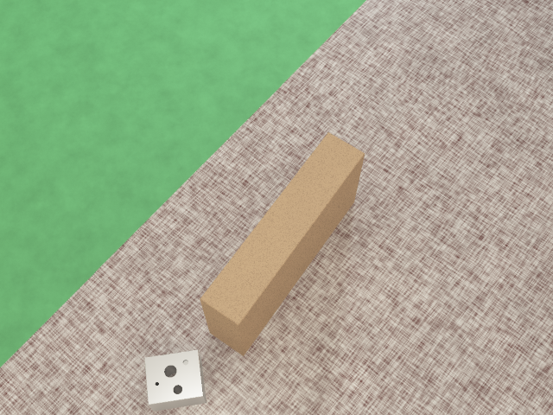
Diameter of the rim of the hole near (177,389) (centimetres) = 1.0
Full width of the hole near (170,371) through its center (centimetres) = 1.4
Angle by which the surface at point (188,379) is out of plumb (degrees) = 90
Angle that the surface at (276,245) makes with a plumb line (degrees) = 90
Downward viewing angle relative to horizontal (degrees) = 65
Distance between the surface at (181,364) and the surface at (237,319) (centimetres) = 11.5
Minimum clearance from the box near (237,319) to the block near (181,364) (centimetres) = 3.0
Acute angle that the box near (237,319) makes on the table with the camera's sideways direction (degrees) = 55
